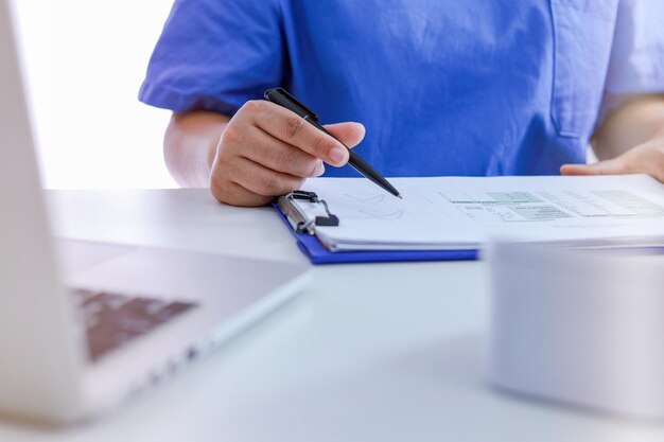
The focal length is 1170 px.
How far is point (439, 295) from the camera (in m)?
0.78
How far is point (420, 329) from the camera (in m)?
0.72
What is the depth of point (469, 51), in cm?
133.3
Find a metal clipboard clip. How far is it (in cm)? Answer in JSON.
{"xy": [301, 216], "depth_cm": 91.3}
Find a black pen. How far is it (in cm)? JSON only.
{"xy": [313, 120], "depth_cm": 101.7}
